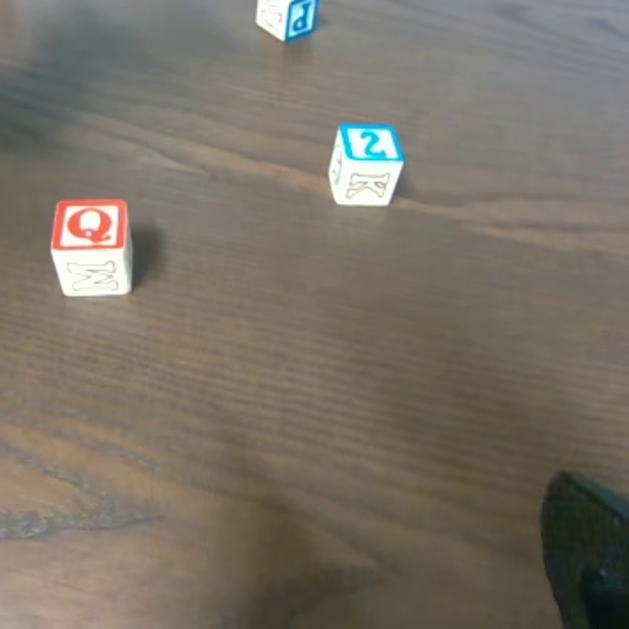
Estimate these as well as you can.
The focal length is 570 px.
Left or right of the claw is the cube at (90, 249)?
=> Hmm, left.
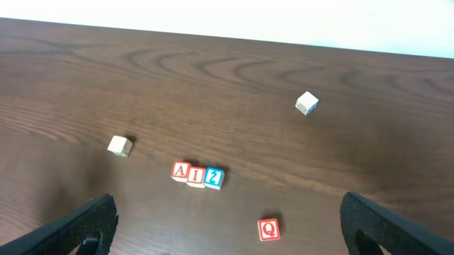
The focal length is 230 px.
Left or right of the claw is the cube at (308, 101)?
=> Hmm, right.
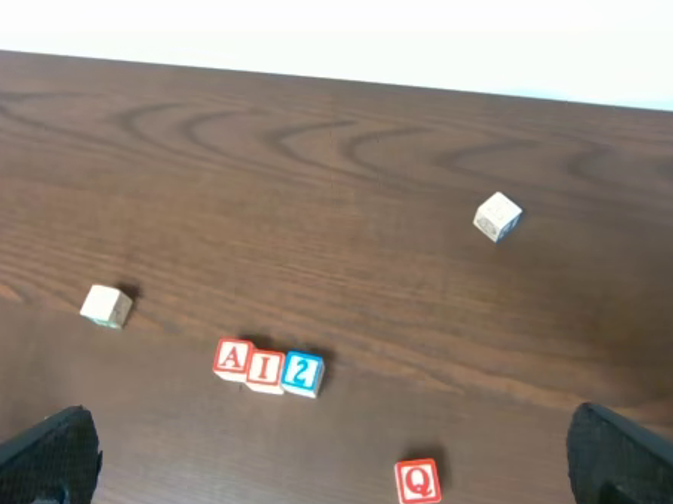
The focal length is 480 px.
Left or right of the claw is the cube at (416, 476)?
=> Hmm, right.
